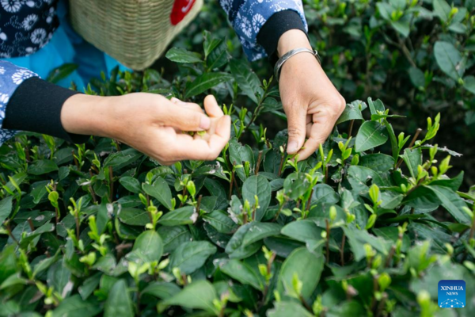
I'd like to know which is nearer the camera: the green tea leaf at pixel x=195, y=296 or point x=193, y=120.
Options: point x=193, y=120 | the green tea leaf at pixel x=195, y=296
the green tea leaf at pixel x=195, y=296
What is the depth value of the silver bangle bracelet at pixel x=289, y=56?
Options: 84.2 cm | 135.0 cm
84.2 cm
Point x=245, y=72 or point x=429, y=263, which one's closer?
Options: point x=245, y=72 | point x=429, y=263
point x=429, y=263
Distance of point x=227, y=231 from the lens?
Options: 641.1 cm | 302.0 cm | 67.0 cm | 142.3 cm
67.0 cm
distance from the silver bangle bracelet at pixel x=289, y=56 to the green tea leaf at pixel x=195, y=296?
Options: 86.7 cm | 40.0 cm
40.0 cm
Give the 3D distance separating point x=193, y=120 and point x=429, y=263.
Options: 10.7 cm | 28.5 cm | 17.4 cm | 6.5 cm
28.5 cm
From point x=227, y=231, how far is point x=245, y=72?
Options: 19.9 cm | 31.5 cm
31.5 cm
